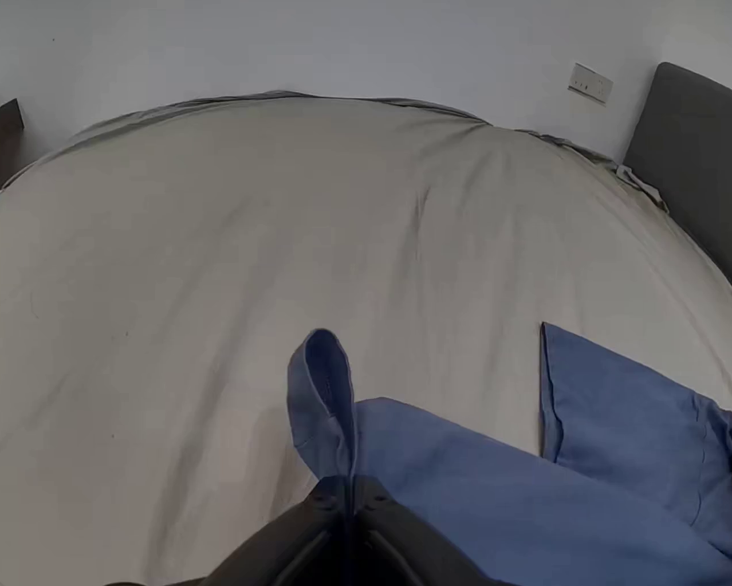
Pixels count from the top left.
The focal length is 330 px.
In camera coordinates, the spot at (183,200) has a depth of 36.2 cm.
In camera coordinates, the spot at (267,256) has a depth of 29.3 cm.
In camera coordinates, the spot at (199,161) has a depth of 45.6 cm.
In camera coordinates, the spot at (121,348) has a depth of 20.2 cm.
In camera coordinates, the spot at (570,364) has a depth of 24.0 cm.
